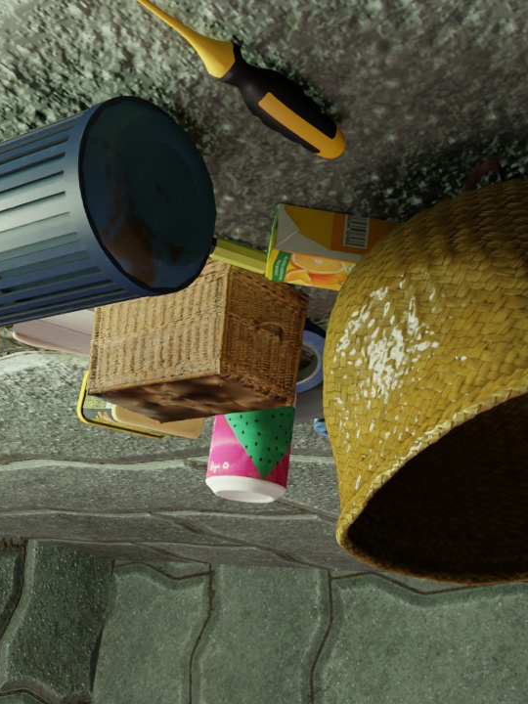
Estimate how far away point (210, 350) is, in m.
0.803
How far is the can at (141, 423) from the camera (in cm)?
111.4
